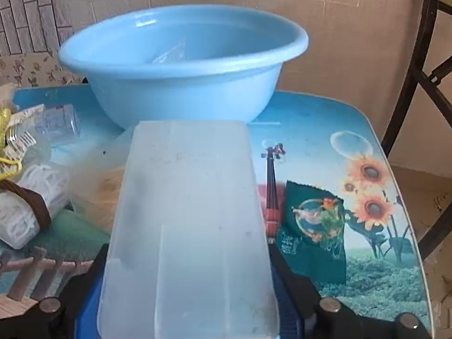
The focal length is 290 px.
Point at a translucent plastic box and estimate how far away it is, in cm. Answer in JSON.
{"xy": [186, 285], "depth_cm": 9.5}
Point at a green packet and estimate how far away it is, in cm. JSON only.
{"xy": [311, 230], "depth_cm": 18.1}
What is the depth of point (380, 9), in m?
0.550
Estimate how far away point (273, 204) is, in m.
0.213
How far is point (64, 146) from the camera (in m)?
0.285
